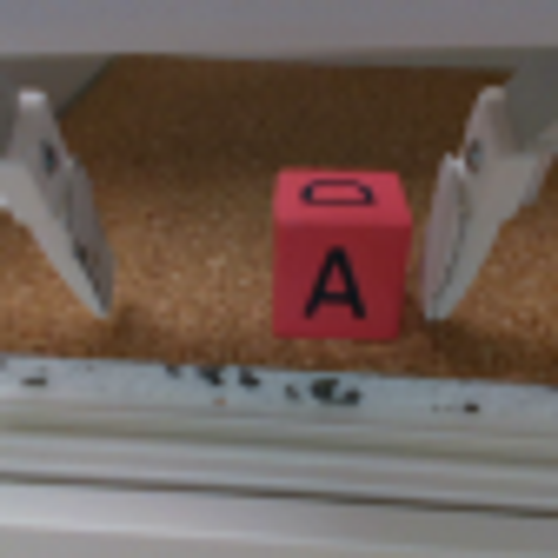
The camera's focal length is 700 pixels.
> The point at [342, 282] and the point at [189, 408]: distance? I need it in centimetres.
Approximately 5.4 centimetres.
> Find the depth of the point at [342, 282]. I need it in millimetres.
183 millimetres, roughly.
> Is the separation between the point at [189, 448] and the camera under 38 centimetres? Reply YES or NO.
YES
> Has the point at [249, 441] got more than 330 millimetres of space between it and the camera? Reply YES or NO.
NO
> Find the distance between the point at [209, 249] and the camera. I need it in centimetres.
It's about 23.4 centimetres away.
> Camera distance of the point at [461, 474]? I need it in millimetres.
That's 171 millimetres.
